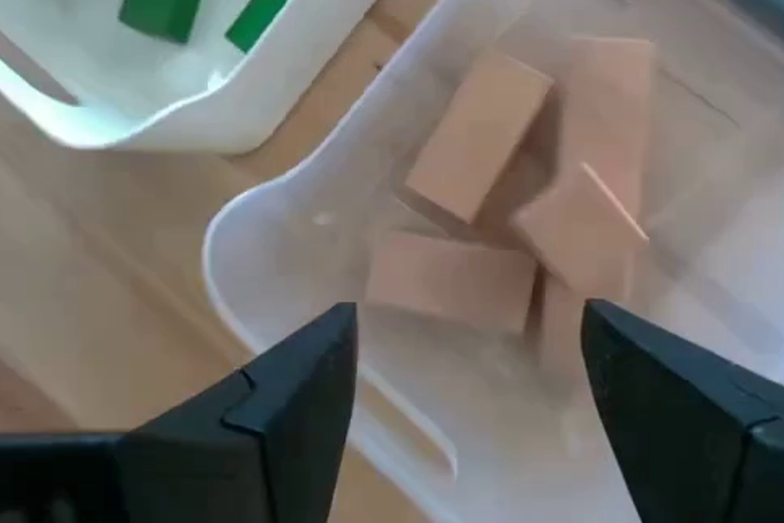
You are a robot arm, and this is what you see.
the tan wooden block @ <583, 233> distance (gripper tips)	6.6 centimeters
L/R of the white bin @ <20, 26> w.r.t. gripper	left
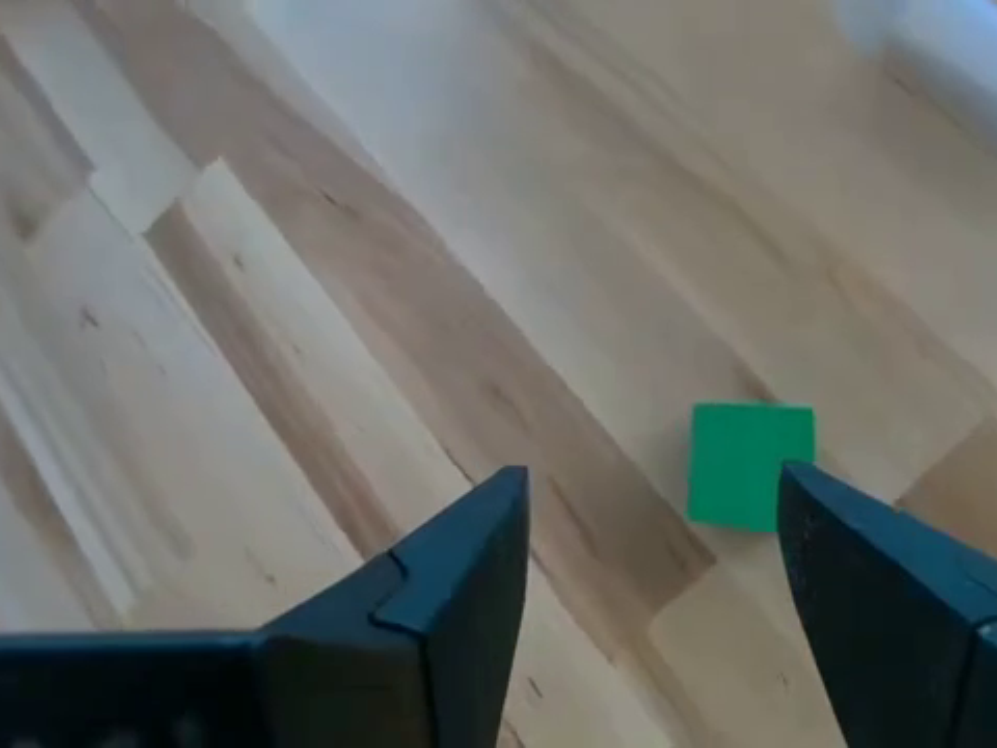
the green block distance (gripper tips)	6.5 centimeters
